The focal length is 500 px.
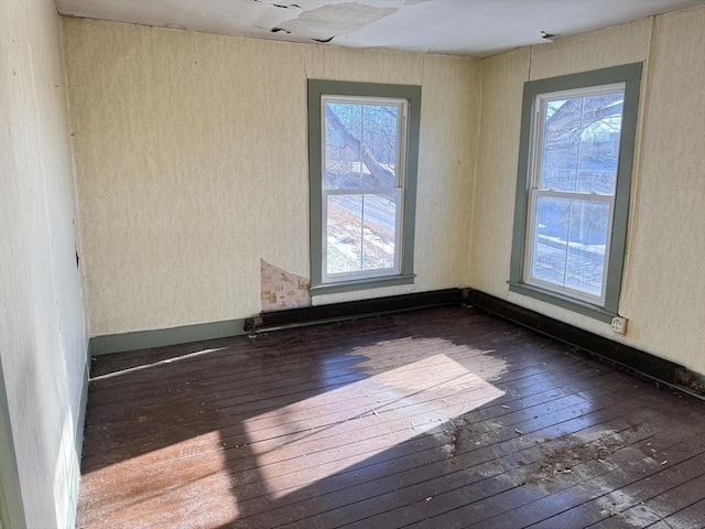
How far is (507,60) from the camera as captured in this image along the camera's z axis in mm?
4508

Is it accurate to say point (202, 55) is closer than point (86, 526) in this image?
No

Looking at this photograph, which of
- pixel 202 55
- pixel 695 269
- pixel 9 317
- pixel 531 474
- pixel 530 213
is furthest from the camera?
pixel 530 213

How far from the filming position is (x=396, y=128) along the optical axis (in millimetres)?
4613

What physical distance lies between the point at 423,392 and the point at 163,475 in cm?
161

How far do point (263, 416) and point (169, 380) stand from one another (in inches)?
32.7

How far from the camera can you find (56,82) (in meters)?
2.94

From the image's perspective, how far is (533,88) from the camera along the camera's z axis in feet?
13.9

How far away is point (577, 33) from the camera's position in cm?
377

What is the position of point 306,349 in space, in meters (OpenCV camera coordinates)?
(-0.36, 0.67, 3.96)

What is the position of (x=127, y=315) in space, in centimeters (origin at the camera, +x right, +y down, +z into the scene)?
(-172, 39, 386)

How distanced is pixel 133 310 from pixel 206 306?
0.54 metres

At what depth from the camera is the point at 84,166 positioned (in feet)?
11.7

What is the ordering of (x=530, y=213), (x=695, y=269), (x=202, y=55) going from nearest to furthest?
(x=695, y=269), (x=202, y=55), (x=530, y=213)

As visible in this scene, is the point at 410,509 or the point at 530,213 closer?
the point at 410,509

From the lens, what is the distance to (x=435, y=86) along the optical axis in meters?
4.67

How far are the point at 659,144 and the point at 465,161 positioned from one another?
1.90 metres

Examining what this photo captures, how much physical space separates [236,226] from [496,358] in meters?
2.28

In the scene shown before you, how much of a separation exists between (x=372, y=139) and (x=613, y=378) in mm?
2691

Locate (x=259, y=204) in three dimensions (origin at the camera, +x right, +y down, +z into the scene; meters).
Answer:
(-0.76, -0.49, 4.14)

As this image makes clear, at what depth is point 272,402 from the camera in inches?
123

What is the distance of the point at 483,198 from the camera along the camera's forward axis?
16.4ft

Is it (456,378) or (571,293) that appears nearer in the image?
(456,378)
